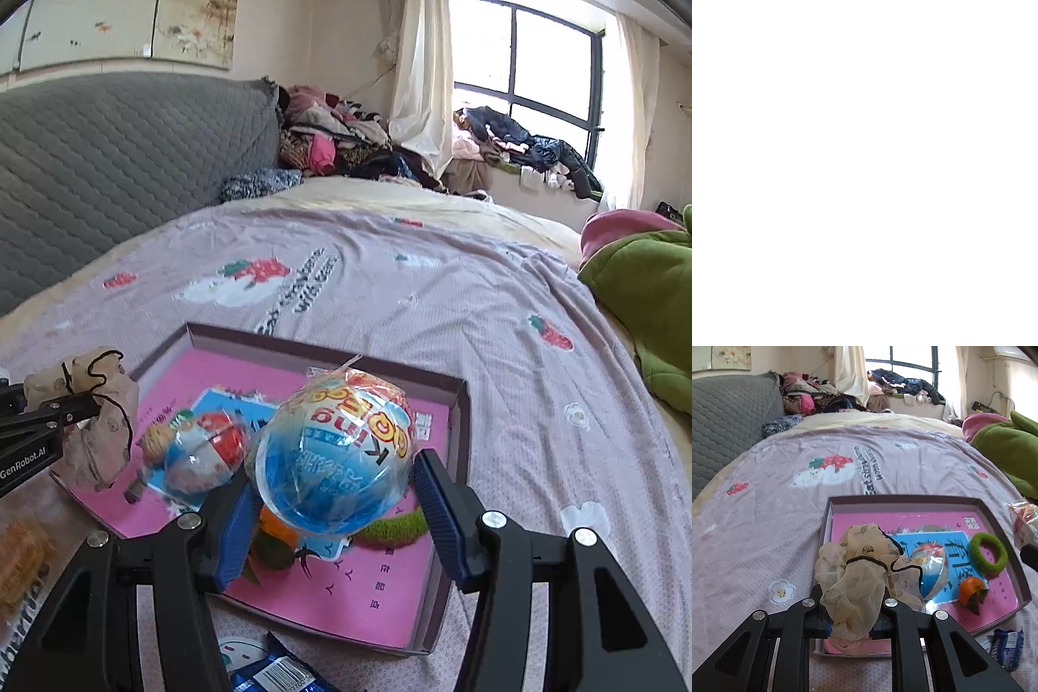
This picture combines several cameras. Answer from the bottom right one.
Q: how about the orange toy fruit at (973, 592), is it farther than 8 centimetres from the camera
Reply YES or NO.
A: YES
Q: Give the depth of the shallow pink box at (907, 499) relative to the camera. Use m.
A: About 0.273 metres from the camera.
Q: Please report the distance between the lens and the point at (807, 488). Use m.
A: Looks like 0.321 metres.
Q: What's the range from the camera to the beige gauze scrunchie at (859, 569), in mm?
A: The beige gauze scrunchie at (859, 569) sits about 79 millimetres away.
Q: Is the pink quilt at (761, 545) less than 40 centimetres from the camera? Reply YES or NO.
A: YES
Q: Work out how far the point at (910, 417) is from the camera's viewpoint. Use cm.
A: 111.8 centimetres from the camera.
